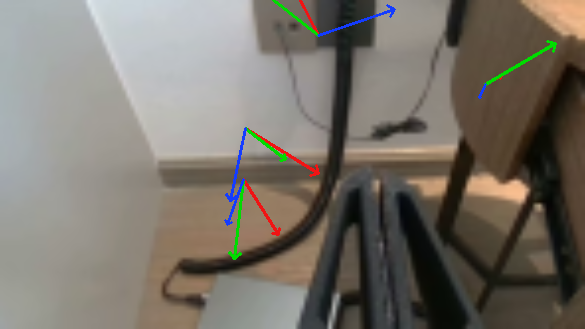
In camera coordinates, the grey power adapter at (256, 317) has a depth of 71.1 cm.
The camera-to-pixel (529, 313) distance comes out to 75.3 cm.
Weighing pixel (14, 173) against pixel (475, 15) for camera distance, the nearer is pixel (475, 15).
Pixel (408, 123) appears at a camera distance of 84.6 cm.
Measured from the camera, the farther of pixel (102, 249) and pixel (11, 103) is pixel (102, 249).
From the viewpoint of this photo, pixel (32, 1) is 55.3 cm away.
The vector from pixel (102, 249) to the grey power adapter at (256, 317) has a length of 23.5 cm.
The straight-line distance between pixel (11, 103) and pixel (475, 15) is 44.0 cm.
